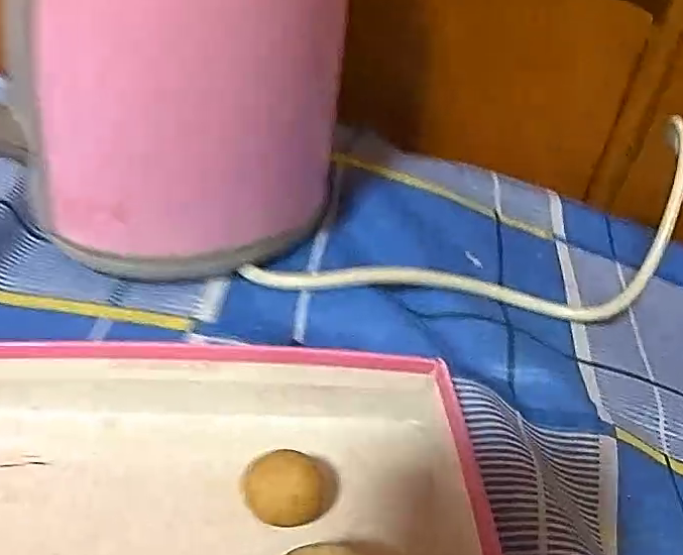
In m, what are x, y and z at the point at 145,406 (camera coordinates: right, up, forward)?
(-0.065, -0.041, 0.195)

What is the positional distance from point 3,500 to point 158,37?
161 millimetres

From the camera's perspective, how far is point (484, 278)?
29.7cm

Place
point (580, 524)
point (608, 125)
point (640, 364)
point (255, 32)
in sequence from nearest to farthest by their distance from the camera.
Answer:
1. point (580, 524)
2. point (255, 32)
3. point (640, 364)
4. point (608, 125)

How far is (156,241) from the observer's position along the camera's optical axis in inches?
9.64

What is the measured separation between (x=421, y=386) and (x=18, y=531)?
136 mm

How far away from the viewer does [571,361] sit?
0.856 feet

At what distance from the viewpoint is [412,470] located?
19.4cm

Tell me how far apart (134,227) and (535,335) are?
0.583 ft

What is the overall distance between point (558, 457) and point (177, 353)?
14.3 cm

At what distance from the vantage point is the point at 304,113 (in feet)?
0.817

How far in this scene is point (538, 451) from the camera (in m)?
0.207

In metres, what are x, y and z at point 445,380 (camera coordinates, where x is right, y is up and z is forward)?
(0.033, -0.032, 0.195)

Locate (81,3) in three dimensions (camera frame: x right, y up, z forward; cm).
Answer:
(-8.7, 10.1, 18.9)

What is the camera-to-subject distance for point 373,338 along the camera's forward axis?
24.4 cm

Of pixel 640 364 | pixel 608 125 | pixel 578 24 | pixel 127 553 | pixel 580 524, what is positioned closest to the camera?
pixel 127 553

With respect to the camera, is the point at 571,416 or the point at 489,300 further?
the point at 489,300

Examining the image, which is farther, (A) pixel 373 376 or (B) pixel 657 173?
(B) pixel 657 173

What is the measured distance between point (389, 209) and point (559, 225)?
113 mm

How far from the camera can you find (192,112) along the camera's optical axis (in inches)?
8.64

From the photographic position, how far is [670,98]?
0.365 meters

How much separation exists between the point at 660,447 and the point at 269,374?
0.169 m

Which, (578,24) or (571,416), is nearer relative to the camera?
(571,416)
